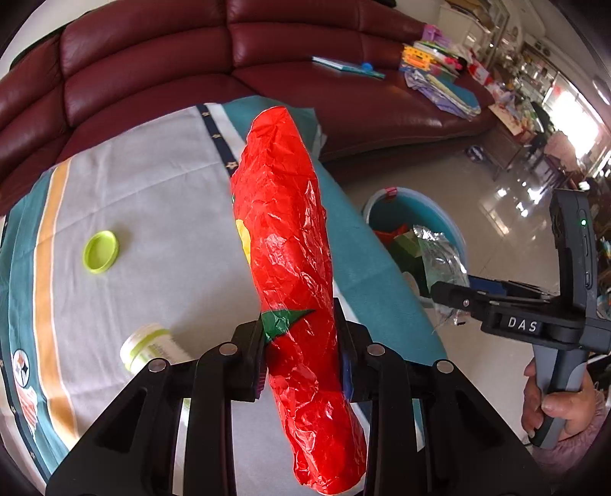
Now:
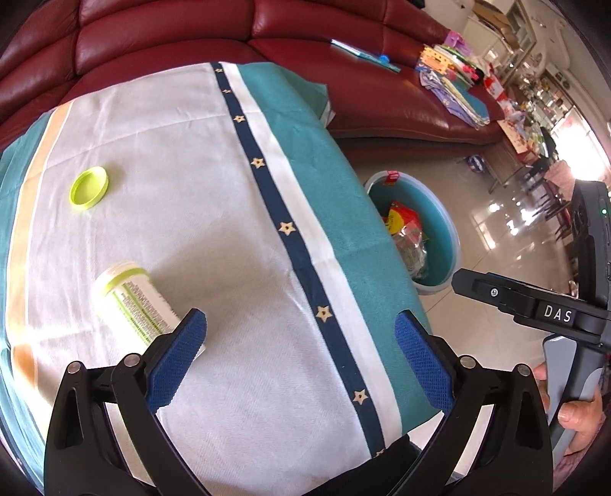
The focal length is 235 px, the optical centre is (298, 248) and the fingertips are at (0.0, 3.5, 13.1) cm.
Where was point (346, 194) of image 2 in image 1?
[344, 226]
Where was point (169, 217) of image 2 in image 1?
[181, 274]
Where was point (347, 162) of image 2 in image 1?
[342, 192]
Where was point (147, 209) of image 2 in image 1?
[158, 268]
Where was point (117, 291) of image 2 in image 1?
[144, 353]
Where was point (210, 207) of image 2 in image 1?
[216, 261]
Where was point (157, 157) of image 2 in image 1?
[160, 214]
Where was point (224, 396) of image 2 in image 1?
[251, 429]
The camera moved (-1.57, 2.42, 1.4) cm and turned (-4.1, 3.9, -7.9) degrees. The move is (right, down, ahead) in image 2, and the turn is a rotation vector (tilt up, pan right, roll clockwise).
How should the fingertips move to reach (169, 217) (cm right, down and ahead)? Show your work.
In image 1: (181, 274)
Lens distortion: too large to triangulate
Depth ≈ 20.6 cm
Right of the camera ≈ -12.7 cm
Down from the camera ≈ -3.1 cm
Offset = (right, down, depth) - fingertips = (-12.7, -3.1, 20.6) - (0.0, 3.5, 13.1) = (-12.7, -6.6, 7.5) cm
Between the fingers? no
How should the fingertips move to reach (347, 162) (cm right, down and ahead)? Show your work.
In image 1: (342, 192)
Lens distortion: too large to triangulate
Depth ≈ 29.9 cm
Right of the camera ≈ 6.6 cm
Down from the camera ≈ -11.7 cm
Offset = (right, down, depth) - fingertips = (6.6, -11.7, 29.9) - (0.0, 3.5, 13.1) = (6.6, -15.2, 16.8) cm
Between the fingers? no
